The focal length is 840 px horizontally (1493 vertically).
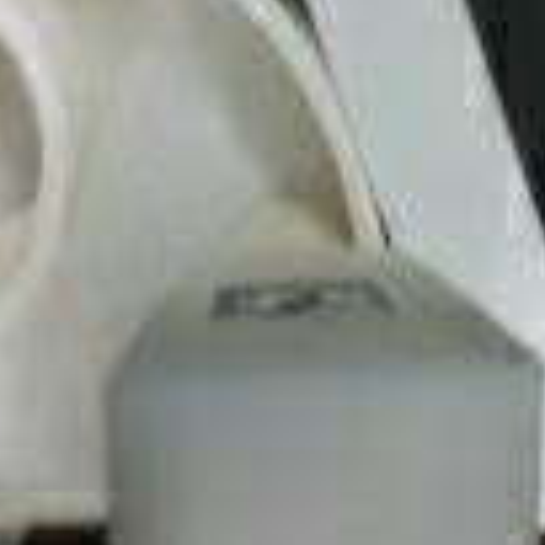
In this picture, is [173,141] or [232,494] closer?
[232,494]

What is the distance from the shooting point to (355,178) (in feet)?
0.438

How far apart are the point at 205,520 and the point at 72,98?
8.6 cm

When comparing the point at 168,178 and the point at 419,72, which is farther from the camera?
the point at 168,178

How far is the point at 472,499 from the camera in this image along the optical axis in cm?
7.5

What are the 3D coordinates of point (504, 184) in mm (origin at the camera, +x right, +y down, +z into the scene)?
(37, -8, 135)

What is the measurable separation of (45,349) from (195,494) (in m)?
0.095

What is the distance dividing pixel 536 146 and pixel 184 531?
110 mm

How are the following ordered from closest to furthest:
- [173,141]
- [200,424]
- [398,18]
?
[200,424] → [398,18] → [173,141]

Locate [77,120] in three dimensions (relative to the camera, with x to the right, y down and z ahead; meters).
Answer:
(-0.035, -0.015, 0.151)

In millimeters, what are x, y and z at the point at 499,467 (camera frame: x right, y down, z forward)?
(20, 9, 75)

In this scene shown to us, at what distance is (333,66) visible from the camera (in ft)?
0.431

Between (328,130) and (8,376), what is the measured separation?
0.070 meters

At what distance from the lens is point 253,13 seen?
0.130 m

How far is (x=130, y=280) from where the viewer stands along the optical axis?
0.160 meters

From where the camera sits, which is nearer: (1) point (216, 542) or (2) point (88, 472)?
(1) point (216, 542)

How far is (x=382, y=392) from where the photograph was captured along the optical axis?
7.4 centimetres

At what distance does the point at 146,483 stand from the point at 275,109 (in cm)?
8.2

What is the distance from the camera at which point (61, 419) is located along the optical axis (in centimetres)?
16.4

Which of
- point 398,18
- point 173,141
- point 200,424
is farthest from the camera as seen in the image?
point 173,141

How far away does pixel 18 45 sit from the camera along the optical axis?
0.436 feet

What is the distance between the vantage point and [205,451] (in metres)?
0.074

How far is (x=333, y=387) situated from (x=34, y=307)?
100 millimetres
